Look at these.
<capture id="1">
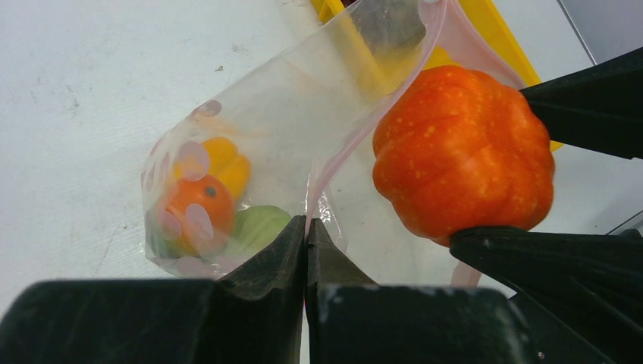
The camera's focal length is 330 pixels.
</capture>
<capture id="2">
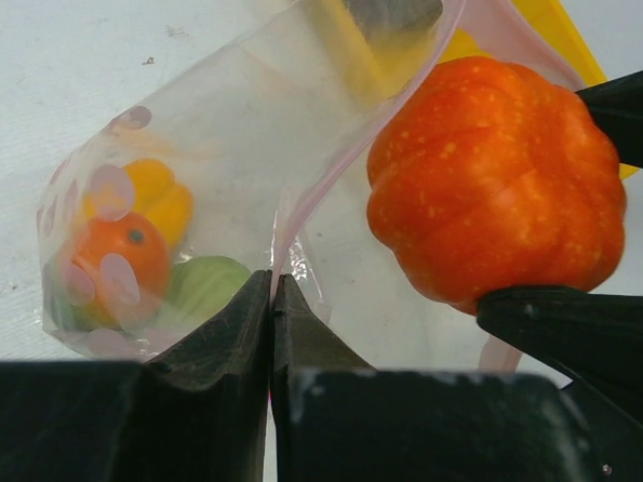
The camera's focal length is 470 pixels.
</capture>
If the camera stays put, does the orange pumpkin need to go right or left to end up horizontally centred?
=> Left.
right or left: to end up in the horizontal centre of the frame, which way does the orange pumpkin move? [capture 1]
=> Left.
